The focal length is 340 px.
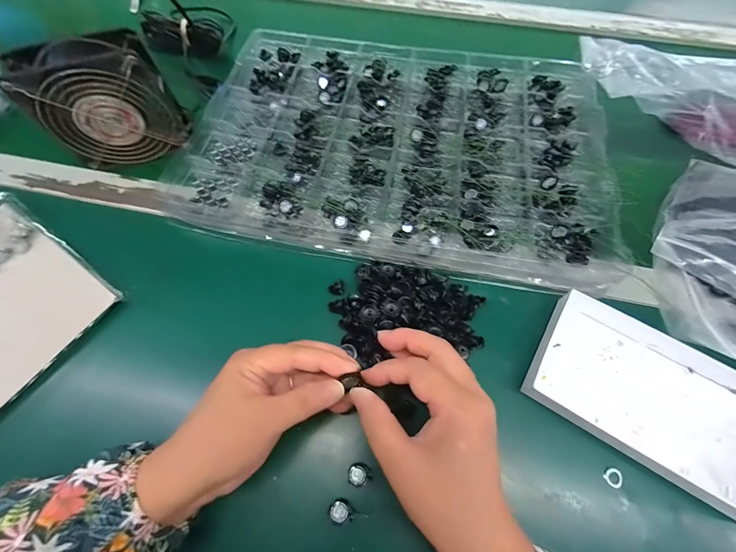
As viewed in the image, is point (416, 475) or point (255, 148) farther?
point (255, 148)

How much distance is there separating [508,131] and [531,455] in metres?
0.332

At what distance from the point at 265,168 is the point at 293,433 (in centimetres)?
26.8

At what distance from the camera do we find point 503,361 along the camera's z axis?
11.84 inches

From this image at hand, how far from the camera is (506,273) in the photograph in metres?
0.326

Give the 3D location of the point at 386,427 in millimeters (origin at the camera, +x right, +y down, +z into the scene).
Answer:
(11, 88, 199)

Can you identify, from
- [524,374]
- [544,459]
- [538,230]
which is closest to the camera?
[544,459]

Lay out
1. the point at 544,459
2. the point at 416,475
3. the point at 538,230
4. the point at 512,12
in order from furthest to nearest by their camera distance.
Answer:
the point at 512,12, the point at 538,230, the point at 544,459, the point at 416,475

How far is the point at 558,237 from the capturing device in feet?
1.058

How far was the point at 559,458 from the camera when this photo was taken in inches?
10.39

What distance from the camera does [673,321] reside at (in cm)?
28.8

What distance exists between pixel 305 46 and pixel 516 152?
31.1cm

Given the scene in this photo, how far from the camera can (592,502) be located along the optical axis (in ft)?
0.835

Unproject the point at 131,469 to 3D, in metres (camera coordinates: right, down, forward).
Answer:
(-0.138, 0.113, 0.199)

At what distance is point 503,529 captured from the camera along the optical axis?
0.602ft

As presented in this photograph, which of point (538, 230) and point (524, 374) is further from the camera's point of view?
point (538, 230)

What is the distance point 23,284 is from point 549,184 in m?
0.542

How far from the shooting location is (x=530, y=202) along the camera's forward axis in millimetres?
343

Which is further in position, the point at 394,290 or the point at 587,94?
the point at 587,94

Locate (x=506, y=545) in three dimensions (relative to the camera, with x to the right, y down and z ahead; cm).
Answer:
(7.3, 14.2, 18.0)

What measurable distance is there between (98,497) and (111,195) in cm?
30.9

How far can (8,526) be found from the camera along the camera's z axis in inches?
7.38

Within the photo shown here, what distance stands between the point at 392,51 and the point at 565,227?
31.6 cm
